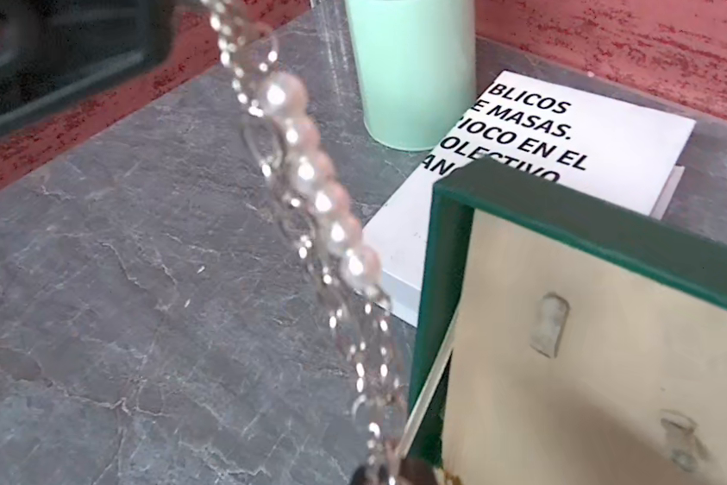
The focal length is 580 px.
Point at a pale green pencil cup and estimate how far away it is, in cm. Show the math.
Position in the image: (410, 7)
Endpoints: (355, 55), (474, 39)
Apparent size = √((474 − 355)² + (55 − 39)²) = 120 px
Real size ≈ 9.6 cm
Depth = focal length × real size ÷ apparent size = 580 × 9.6 ÷ 120 = 46.4 cm
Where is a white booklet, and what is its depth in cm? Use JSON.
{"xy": [595, 143], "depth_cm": 41.6}
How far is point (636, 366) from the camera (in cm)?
16.5
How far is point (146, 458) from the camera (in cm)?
33.6
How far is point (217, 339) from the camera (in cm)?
38.9
